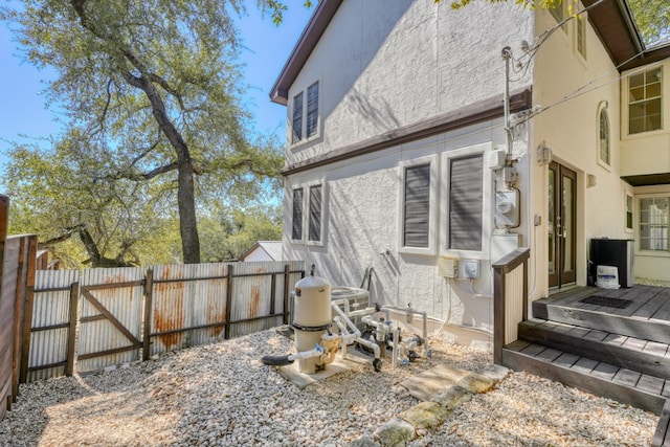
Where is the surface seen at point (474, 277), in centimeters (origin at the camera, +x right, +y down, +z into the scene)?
(217, 84, 474)

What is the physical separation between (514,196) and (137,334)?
256 inches

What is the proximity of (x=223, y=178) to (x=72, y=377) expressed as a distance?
300 inches

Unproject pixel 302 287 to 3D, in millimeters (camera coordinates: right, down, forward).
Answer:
(-435, 842, 4027)

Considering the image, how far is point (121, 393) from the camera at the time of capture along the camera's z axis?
4.16 metres

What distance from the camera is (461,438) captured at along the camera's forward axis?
8.39 ft

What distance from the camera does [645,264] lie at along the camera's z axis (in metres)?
8.21

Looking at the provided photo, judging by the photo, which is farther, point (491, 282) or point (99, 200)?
point (99, 200)

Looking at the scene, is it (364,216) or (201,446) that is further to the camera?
(364,216)

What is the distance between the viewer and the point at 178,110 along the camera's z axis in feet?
32.5

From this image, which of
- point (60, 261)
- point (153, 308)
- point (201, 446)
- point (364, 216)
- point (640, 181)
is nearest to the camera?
point (201, 446)

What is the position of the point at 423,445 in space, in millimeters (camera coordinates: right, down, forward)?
(707, 1773, 2441)

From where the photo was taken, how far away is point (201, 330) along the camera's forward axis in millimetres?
6066

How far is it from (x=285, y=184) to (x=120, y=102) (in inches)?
216

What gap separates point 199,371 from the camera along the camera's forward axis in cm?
446

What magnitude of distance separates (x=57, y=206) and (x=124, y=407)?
7.46 meters

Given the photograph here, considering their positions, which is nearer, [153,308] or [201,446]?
[201,446]

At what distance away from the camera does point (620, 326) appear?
363 centimetres

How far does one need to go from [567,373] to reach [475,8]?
18.0 ft

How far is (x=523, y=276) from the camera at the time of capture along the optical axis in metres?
4.21

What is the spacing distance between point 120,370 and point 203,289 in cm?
178

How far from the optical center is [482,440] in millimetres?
2525

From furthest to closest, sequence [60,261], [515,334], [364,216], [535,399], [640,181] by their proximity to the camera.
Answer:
1. [60,261]
2. [640,181]
3. [364,216]
4. [515,334]
5. [535,399]
